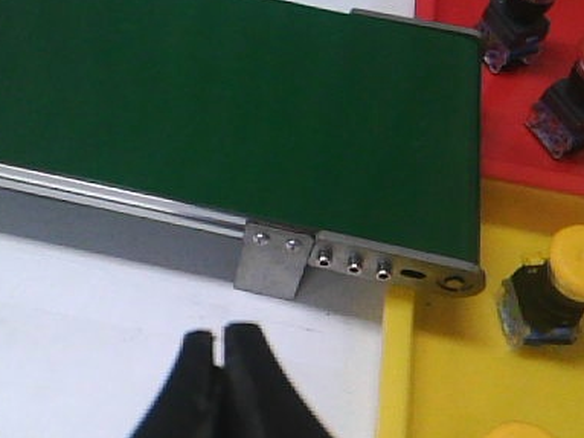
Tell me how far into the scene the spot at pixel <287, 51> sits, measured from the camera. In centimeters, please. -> 41.1cm
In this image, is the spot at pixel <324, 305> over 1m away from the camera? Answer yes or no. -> No
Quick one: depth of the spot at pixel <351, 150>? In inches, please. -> 15.0in
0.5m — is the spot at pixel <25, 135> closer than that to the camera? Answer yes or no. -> Yes
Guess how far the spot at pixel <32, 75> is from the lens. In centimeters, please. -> 37.5cm
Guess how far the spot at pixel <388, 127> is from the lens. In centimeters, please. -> 39.3cm
